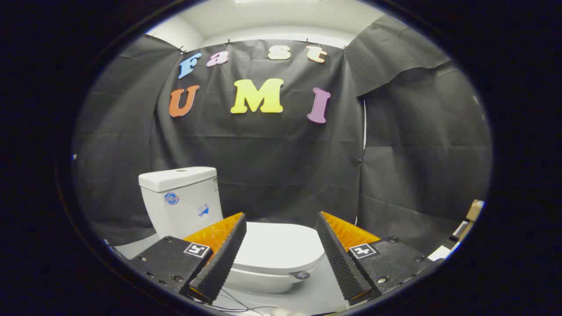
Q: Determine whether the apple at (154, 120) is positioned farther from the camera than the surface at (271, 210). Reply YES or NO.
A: I can't tell, because I don't see any apple.
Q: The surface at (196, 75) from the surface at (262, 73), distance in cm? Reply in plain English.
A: Straight-line distance, the surface at (196, 75) to the surface at (262, 73): 66.5 centimeters.
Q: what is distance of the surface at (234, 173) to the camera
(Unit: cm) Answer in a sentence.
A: In this image, the depth of the surface at (234, 173) is roughly 105.6 centimeters.
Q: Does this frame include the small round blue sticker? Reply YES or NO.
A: YES.
